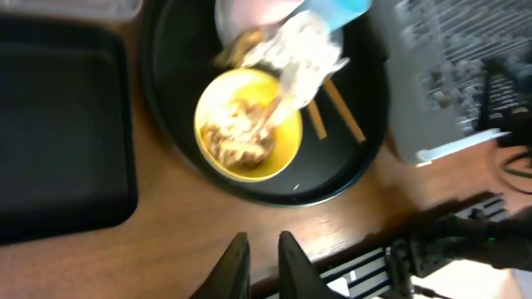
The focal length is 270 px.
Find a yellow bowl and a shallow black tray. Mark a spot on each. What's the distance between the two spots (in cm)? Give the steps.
Yellow bowl: pixel (248, 124), depth: about 32.4 cm
Shallow black tray: pixel (58, 124), depth: about 25.1 cm
Difference in the image plane: about 17.4 cm
Depth difference = 32.4 - 25.1 = 7.3 cm
Total distance = sqrt(difference in the image plane^2 + depth difference^2) = sqrt(17.4^2 + 7.3^2) = 18.9 cm
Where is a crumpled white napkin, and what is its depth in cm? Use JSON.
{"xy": [308, 49], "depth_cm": 30.8}
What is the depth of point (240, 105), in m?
0.313
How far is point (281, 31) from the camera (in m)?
0.300
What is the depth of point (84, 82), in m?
0.264
